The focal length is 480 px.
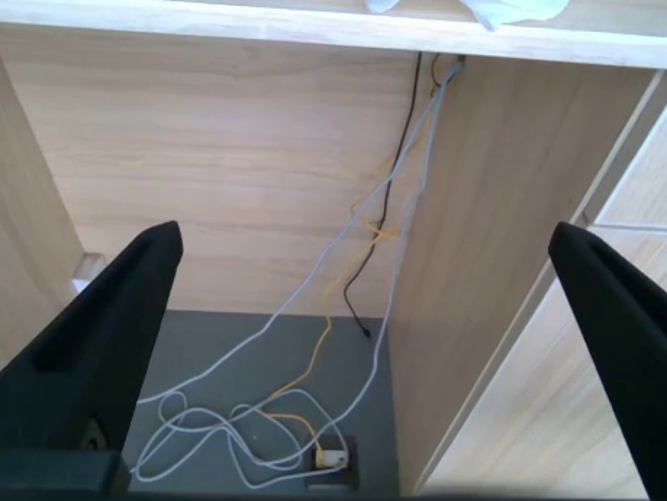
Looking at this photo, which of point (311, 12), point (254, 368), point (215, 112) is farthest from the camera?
point (254, 368)

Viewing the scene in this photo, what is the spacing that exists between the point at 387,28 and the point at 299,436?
991 mm

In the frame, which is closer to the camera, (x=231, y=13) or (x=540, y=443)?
(x=231, y=13)

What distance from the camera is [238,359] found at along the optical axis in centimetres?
120.4

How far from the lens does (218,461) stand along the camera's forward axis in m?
1.058

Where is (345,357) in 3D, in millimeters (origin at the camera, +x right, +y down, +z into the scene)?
(32, 264, 1218)

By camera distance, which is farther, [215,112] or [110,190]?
[110,190]

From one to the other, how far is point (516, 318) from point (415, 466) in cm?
51.9

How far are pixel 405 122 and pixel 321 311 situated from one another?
57.3 cm

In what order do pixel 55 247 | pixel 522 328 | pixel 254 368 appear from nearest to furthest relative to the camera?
pixel 522 328, pixel 55 247, pixel 254 368

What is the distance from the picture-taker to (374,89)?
0.844 meters

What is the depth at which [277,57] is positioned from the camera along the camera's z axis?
81.6cm

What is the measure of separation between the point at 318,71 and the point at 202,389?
2.465 feet

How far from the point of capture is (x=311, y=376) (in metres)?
1.185

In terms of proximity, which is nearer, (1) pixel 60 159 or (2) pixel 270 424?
(1) pixel 60 159

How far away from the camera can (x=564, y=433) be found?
65.0 cm

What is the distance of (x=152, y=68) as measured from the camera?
0.835m

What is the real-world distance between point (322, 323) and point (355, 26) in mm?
1063

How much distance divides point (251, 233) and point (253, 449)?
0.467m

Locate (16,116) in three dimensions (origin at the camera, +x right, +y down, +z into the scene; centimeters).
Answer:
(-55.3, -23.3, 87.9)

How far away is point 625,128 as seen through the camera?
0.341 meters

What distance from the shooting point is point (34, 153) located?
93.4 centimetres

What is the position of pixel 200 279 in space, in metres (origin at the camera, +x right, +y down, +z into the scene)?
(-0.320, 0.072, 1.209)
